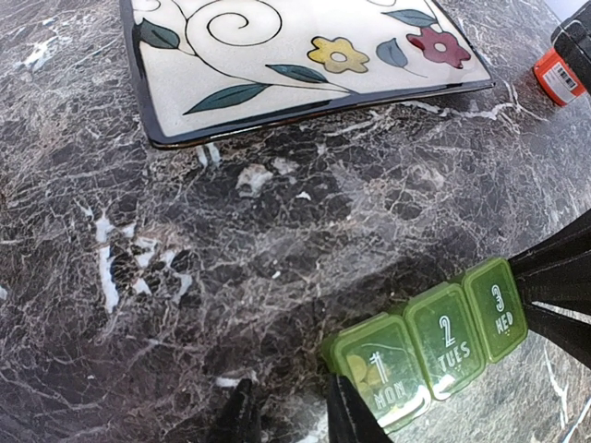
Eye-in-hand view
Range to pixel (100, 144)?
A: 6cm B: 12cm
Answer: B
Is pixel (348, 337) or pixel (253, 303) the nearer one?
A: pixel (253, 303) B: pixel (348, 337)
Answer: B
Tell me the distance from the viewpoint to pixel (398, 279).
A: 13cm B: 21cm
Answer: A
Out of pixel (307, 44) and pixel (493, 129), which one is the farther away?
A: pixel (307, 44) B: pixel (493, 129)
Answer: B
